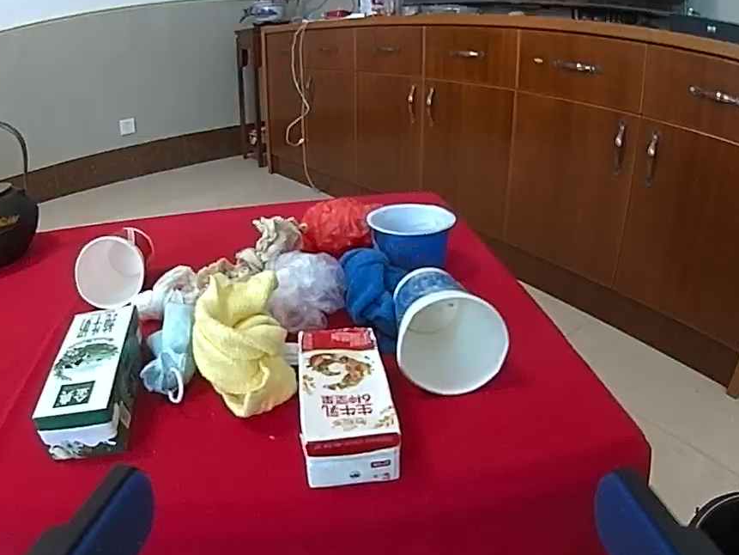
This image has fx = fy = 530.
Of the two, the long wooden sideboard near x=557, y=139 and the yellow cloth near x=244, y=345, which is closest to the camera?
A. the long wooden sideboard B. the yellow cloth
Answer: B.
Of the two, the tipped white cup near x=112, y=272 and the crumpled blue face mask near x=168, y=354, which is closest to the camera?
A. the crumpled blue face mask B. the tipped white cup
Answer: A.
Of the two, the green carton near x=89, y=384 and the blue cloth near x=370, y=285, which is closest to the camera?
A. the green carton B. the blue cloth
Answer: A.
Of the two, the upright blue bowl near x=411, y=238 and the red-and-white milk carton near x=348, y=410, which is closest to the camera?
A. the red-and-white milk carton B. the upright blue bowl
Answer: A.
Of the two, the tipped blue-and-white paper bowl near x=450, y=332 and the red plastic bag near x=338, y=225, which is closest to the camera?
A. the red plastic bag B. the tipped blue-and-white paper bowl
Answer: B.
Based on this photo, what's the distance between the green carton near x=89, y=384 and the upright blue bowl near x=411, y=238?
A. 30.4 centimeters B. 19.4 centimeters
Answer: A.
